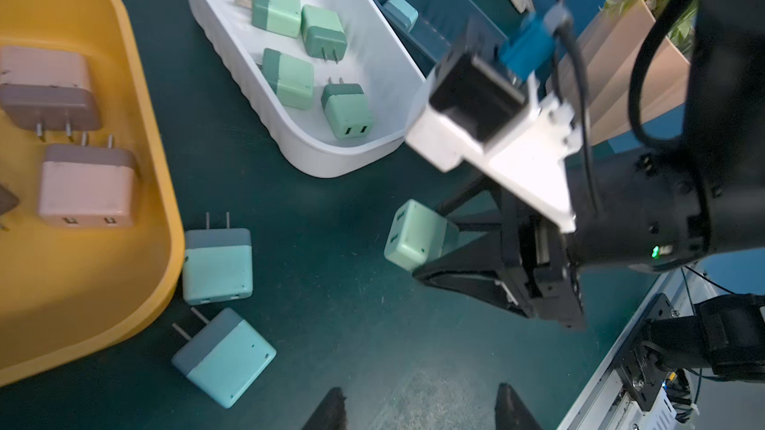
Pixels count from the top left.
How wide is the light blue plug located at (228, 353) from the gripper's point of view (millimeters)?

I'd put it at 44 mm.

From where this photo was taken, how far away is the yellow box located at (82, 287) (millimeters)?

The camera is 186 mm from the yellow box located at (82, 287).

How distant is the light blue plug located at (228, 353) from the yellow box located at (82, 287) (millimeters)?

Straight line: 96 mm.

